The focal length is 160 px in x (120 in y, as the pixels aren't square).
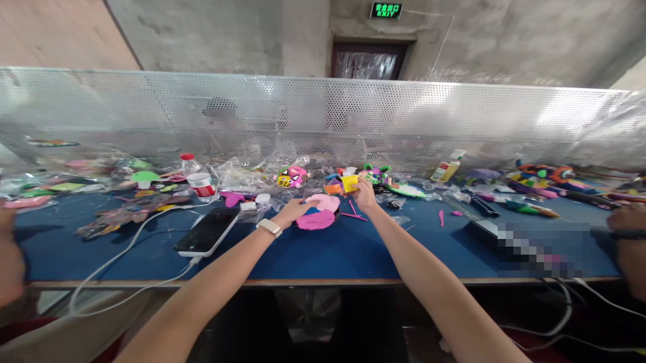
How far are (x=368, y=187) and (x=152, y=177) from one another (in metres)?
0.902

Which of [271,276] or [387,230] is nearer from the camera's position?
[271,276]

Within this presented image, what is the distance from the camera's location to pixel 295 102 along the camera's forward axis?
105.4 centimetres

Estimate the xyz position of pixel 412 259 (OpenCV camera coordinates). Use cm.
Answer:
(19.8, 20.7, 32.4)

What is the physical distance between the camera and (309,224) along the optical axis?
1.380 ft

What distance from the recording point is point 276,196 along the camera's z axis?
0.619 meters

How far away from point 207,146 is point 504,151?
181.3 cm

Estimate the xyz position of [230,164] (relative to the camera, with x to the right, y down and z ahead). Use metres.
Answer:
(-0.349, -0.101, 0.651)

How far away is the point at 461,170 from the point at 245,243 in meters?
1.158

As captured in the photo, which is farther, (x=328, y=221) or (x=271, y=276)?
(x=328, y=221)

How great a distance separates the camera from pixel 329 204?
19.07 inches

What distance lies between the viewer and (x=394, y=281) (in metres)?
0.336

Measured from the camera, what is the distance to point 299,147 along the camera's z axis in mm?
1176

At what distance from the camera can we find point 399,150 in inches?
45.82

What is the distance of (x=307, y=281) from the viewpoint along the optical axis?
32.4 cm

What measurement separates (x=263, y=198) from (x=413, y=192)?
1.938ft

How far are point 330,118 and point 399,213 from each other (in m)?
1.002

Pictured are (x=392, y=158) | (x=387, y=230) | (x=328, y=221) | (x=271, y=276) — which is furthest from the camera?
(x=392, y=158)

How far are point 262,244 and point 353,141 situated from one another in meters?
1.103

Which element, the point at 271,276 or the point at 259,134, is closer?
the point at 271,276

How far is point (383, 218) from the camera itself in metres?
0.400

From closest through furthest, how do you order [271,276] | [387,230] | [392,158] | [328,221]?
1. [271,276]
2. [387,230]
3. [328,221]
4. [392,158]

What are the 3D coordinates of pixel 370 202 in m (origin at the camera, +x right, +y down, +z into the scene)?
(0.146, 0.068, 0.422)
